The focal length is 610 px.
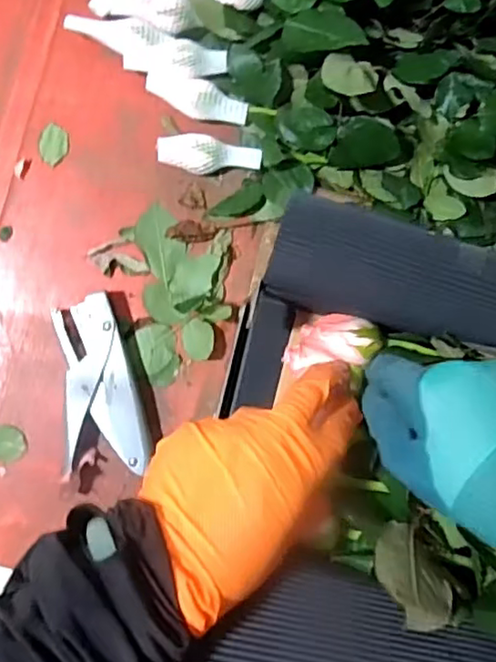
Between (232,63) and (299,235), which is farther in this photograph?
(232,63)

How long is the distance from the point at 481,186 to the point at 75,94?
351 mm

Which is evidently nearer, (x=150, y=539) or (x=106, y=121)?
(x=150, y=539)

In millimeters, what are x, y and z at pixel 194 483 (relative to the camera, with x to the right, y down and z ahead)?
(-25, 73, 299)

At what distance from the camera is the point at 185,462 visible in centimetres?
30.7

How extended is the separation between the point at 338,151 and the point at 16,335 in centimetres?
30.4

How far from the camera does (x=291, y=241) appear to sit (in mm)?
326

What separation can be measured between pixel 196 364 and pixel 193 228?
0.11 metres

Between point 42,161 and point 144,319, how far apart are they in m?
0.16

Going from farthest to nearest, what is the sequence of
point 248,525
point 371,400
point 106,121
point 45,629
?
point 106,121, point 371,400, point 248,525, point 45,629

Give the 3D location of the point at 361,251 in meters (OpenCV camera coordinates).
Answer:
(0.061, -0.043, 0.328)

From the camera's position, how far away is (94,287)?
0.51 metres

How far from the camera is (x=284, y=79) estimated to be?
48.4cm

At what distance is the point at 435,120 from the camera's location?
486 mm

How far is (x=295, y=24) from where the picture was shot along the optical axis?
472 millimetres

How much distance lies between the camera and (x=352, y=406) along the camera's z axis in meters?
0.37

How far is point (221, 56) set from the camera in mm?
488

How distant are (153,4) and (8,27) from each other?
128 millimetres

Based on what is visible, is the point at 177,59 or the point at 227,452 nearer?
the point at 227,452

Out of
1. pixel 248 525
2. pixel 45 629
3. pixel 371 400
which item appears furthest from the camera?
pixel 371 400

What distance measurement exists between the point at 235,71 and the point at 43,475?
14.18 inches

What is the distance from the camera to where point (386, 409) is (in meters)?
0.36

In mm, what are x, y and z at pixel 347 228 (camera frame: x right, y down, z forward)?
(52, -54, 319)
